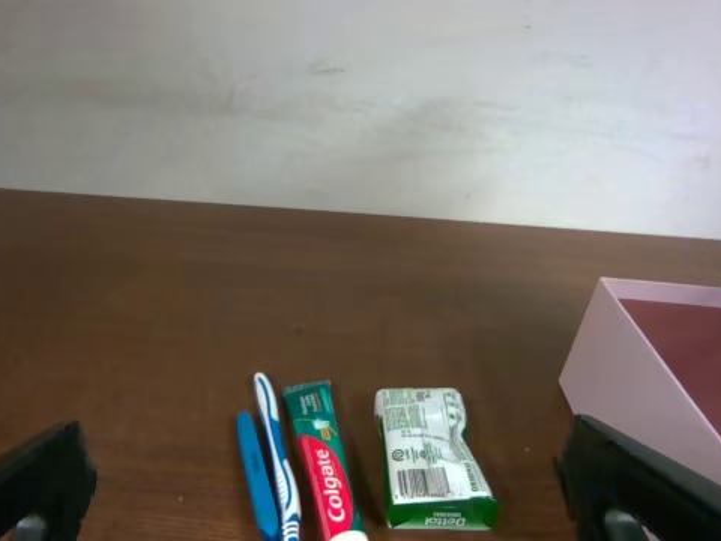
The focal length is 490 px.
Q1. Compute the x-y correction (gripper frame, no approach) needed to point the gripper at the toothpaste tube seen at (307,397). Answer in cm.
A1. left: 1.6, then down: 14.7

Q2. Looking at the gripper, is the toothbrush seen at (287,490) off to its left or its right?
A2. left

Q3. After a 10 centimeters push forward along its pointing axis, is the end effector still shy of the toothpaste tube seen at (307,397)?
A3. Yes.

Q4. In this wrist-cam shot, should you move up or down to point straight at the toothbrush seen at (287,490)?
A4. down

